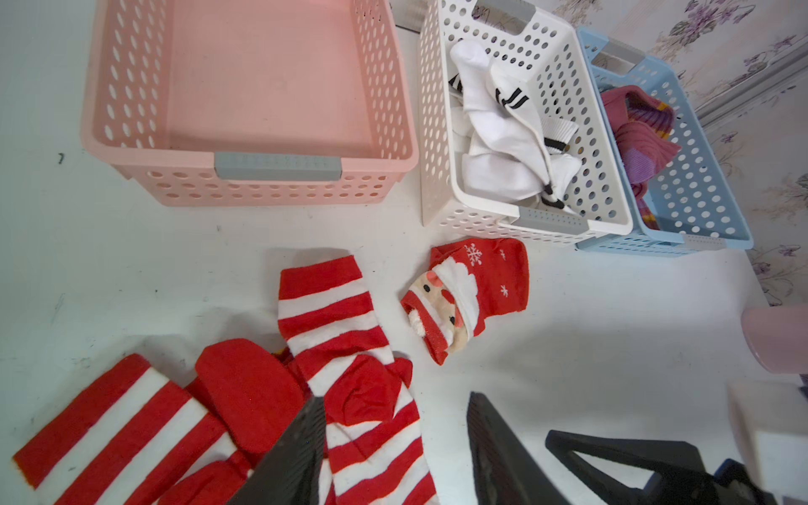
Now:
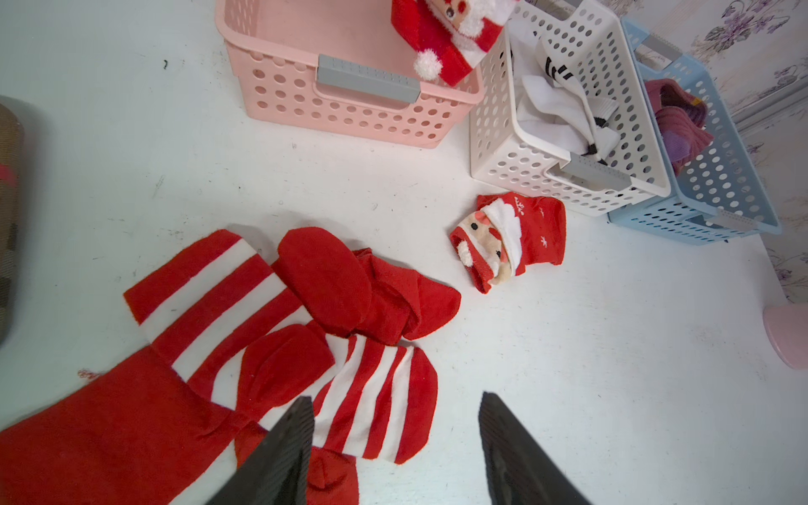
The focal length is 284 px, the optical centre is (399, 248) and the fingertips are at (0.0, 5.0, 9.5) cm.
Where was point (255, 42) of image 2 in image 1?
[141, 154]
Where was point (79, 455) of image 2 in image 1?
out of view
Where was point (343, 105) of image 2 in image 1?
[263, 185]
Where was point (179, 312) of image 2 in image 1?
[79, 470]
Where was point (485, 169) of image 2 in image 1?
[436, 221]
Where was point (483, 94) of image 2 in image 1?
[418, 153]
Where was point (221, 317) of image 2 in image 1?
[130, 464]
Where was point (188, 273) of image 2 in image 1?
[87, 420]
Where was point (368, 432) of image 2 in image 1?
out of view
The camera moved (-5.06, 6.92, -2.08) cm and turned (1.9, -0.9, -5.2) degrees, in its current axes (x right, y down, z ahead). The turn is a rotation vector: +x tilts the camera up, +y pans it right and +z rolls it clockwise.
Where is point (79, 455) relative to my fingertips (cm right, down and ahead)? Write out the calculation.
Match in image 1: out of view, so can't triangulate
Depth by eye: about 15.8 cm
Right of the camera: about -17.8 cm
Down from the camera: about 10.9 cm
Offset = (right, down, depth) - fingertips = (-17.8, 10.9, 15.8) - (0.0, 5.0, 9.5) = (-17.8, 5.9, 6.3) cm
Is that point where the fingertips would close? no
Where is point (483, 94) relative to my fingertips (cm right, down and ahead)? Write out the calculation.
Match in image 1: (418, 153)
Lens distortion: small
Without the rotation = (418, 153) rotated by (-1.9, 0.9, 5.2) degrees = (430, 166)
Parallax in y = 166 - 94 = 72 px
Pixels from centre = 166 - 248 = -82 px
Depth = (focal length * move down - pixels from centre * move ahead) / parallax = (284 * 6.92 - (-82) * (-2.08)) / 72 = (1965.28 - 170.56) / 72 = 1794.72 / 72 = 24.9 cm
Right of the camera: about 7.4 cm
Down from the camera: about -12.7 cm
Offset = (right, down, depth) - fingertips = (7.4, -12.7, 24.9) - (0.0, 5.0, 9.5) = (7.4, -17.7, 15.4) cm
Is that point where the fingertips would close? no
